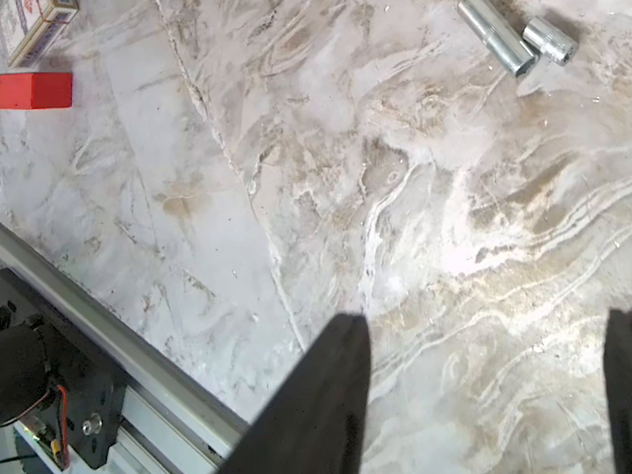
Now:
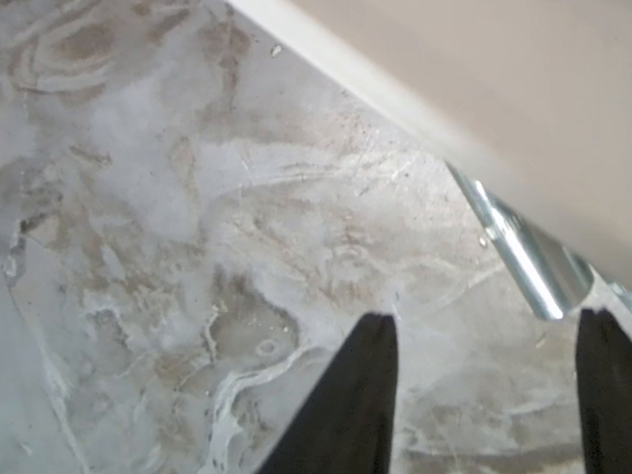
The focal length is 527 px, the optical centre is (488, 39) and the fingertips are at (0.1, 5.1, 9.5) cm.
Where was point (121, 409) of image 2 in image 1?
[313, 258]
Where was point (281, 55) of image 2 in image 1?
[390, 9]
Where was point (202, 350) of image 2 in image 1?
[358, 195]
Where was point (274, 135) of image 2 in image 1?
[388, 51]
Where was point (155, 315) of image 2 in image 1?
[332, 183]
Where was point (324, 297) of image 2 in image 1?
[419, 132]
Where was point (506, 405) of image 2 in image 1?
[516, 157]
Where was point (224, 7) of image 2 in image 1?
out of view
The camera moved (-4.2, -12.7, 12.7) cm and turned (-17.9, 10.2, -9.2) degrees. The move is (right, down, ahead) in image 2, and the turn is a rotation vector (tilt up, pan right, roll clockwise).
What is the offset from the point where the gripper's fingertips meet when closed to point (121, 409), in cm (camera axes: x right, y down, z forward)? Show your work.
Same point in image 1: (313, 258)
Lens distortion: small
With the camera's turn undone = (313, 258) rotated by (17.9, -10.2, 9.2) degrees = (197, 54)
Disparity in y = 54 - 409 = -355 px
Pixels from centre = 54 - 39 = 15 px
Depth = (focal length * move down - pixels from centre * move ahead) / disparity = (527 * (-12.7) - 15 * 12.7) / (-355) = (-6692.9 - 190.5) / (-355) = -6883.4 / (-355) = 19.4 cm
Right of the camera: about -13.5 cm
Down from the camera: about 12.7 cm
Offset = (right, down, depth) - fingertips = (-13.5, 12.7, 19.4) - (0.1, 5.1, 9.5) = (-13.6, 7.6, 9.9) cm
Between the fingers? no
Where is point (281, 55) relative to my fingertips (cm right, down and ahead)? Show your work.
Same point in image 1: (390, 9)
Lens distortion: small
With the camera's turn undone = (390, 9) rotated by (17.9, -10.2, 9.2) degrees = (298, -197)
Disparity in y = -197 - 55 = -252 px
Pixels from centre = -197 - 39 = -236 px
Depth = (focal length * move down - pixels from centre * move ahead) / disparity = (527 * (-12.7) - (-236) * 12.7) / (-252) = (-6692.9 - (-2997.2)) / (-252) = -3695.7 / (-252) = 14.7 cm
Right of the camera = (x - centre x) * depth / focal length = (281 - 488) * 14.7 / 527 = -5.8 cm
Down from the camera = (y - centre y) * depth / focal length = (55 - 39) * 14.7 / 527 = 0.4 cm
Offset = (right, down, depth) - fingertips = (-5.8, 0.4, 14.7) - (0.1, 5.1, 9.5) = (-5.9, -4.7, 5.2) cm
Between the fingers? no
